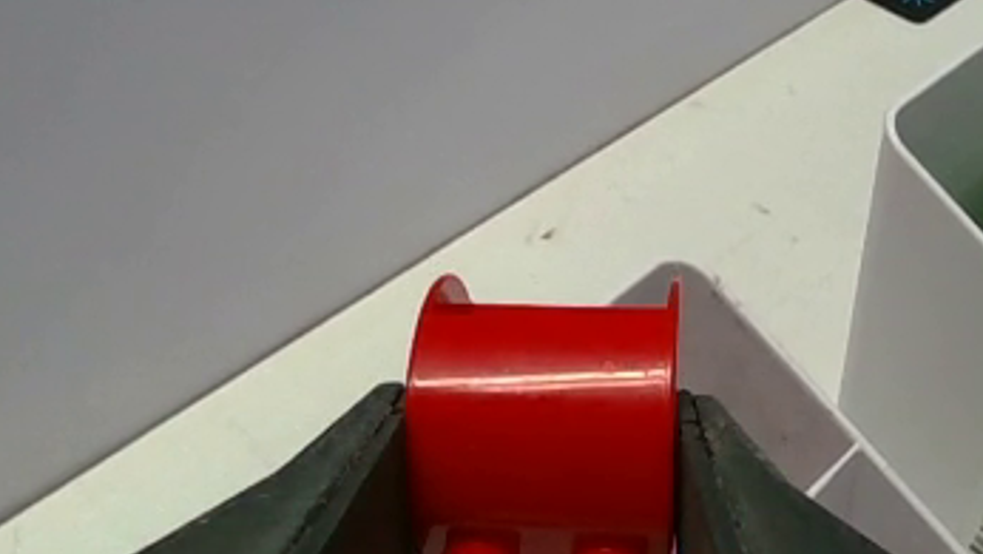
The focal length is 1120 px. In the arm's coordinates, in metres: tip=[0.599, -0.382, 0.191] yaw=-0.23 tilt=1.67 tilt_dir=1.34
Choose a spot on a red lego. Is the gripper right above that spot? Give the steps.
Red lego: at (538, 402)
Where the gripper would land: (549, 417)
Offset right in the image ~ 0.000 m
Offset up in the image ~ -0.012 m
Image right, in the arm's axes = (cos(yaw), sin(yaw)) = (cos(-0.23), sin(-0.23)) = (0.974, -0.228)
Image up, in the arm's axes = (-sin(yaw), cos(yaw)) = (0.228, 0.974)
Move = offset right * image right + offset up * image up = 0.000 * (0.974, -0.228) + (-0.012) * (0.228, 0.974) = (-0.003, -0.012) m
New position = tip + move = (0.599, -0.382) + (-0.003, -0.012) = (0.596, -0.394) m
Distance to move = sqrt((-0.003)**2 + (-0.012)**2) = 0.012 m
Lined up (within 0.02 m)? 0.012 < 0.02, so yes
